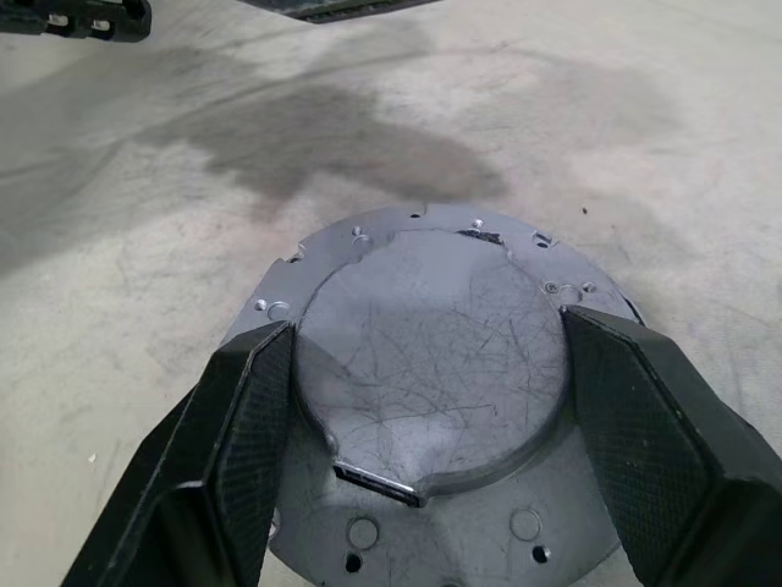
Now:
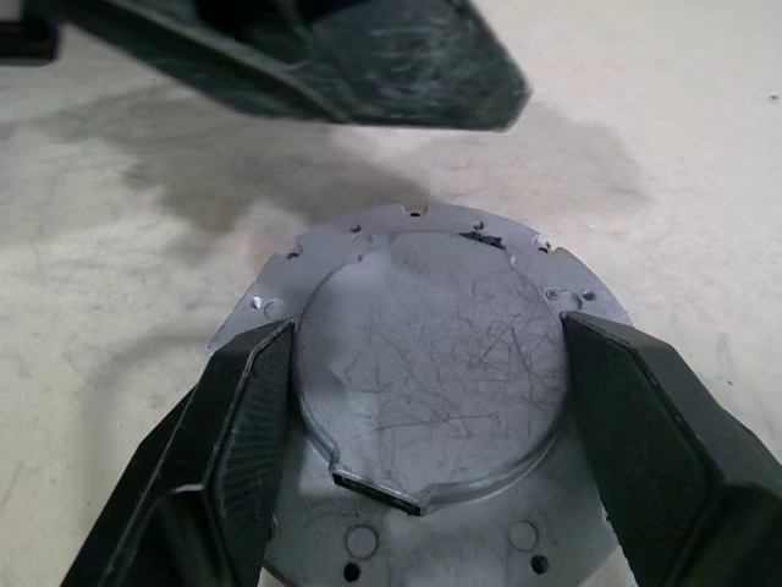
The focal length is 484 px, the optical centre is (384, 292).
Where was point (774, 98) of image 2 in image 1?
out of view
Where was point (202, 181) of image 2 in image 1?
[254, 194]
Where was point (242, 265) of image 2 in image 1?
hidden
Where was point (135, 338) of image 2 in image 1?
[204, 331]
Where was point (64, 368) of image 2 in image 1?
[148, 361]
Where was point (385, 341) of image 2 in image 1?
moved
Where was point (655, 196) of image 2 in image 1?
[696, 152]
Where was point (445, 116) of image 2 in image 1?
moved
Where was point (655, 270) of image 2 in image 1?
[700, 223]
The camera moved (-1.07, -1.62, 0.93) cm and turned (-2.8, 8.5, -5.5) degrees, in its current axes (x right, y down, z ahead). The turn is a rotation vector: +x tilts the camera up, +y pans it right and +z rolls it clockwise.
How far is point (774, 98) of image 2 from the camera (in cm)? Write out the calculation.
In image 1: out of view, so can't triangulate
Depth by eye ≈ 24.9 cm
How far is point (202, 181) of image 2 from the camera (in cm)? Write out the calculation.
In image 1: (254, 194)
Lens distortion: small
Corrected for the turn = (254, 194) rotated by (2.8, -8.5, 5.5) degrees = (183, 147)
Shift in y = 147 - 181 = -34 px
Pixels from centre = 147 - 292 = -145 px
Depth = (focal length * move down - pixels from centre * move ahead) / shift = (484 * (-1.62) - (-145) * 0.93) / (-34) = (-784.08 - (-134.85)) / (-34) = -649.23 / (-34) = 19.1 cm
